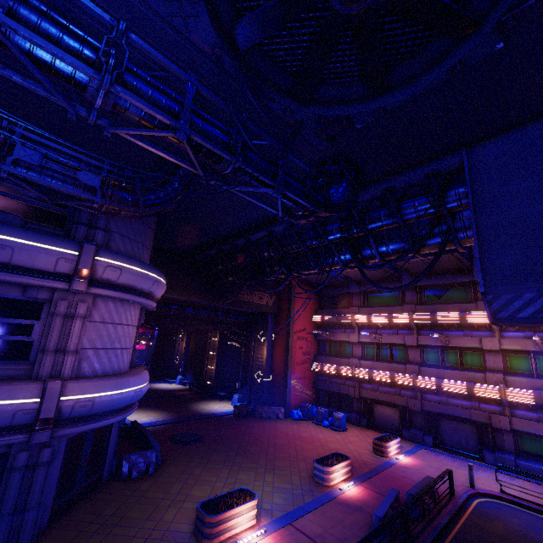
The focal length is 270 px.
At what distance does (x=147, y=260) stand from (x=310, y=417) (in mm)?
19756

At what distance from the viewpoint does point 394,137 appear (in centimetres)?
827

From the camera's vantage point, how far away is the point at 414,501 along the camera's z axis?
35.7 ft

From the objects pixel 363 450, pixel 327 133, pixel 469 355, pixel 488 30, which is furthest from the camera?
pixel 469 355

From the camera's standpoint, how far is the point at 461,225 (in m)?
9.95

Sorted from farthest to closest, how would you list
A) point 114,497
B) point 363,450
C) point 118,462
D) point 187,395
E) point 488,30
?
point 187,395
point 363,450
point 118,462
point 114,497
point 488,30

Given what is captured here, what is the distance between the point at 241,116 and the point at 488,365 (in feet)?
71.6

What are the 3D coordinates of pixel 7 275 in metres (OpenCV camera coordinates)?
(-8.15, 0.12, 8.38)

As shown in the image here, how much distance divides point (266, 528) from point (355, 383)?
54.0ft

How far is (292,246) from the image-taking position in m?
14.8

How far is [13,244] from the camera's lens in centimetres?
831

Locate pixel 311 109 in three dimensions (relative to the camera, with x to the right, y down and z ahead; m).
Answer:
(0.92, -3.68, 6.18)

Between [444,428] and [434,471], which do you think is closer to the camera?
[434,471]

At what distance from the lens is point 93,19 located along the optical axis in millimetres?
5684

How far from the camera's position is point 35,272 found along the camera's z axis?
29.3 feet

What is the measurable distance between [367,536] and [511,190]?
1046 cm

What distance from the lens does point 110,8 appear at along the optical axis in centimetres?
547

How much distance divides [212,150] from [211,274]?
16.9 m

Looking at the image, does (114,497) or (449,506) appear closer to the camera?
(114,497)

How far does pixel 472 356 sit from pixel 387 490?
1161 cm

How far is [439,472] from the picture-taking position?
50.2 feet

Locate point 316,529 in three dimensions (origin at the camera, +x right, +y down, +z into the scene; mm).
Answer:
(1612, 9321, 9828)

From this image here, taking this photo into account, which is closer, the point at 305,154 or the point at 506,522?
the point at 305,154
